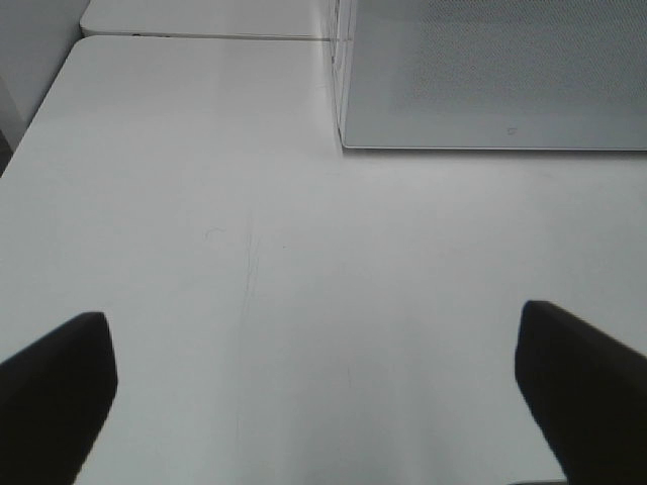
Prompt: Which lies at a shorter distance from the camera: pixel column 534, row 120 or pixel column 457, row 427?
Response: Pixel column 457, row 427 is in front.

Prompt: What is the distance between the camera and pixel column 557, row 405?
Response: Somewhere near 106 mm.

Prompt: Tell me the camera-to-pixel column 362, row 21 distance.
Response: Roughly 431 mm from the viewpoint.

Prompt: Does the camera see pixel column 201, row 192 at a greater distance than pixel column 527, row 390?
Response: yes

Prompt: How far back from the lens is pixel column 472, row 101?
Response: That's 495 mm.

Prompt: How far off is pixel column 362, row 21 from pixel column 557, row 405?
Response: Around 388 mm, point to point.

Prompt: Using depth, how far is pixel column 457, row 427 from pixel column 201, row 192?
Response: Estimated: 313 mm.

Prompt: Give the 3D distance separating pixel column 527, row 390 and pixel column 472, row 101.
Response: Around 420 mm, point to point.

